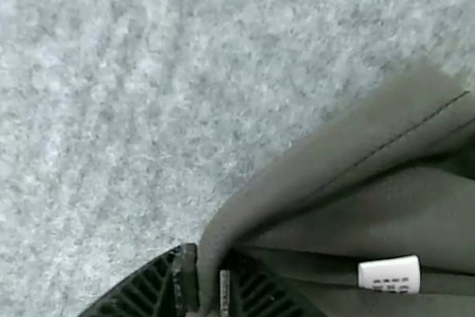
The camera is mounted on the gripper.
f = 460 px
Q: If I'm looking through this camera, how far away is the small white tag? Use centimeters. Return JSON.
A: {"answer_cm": 13.5}
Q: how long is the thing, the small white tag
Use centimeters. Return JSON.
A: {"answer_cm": 1.8}
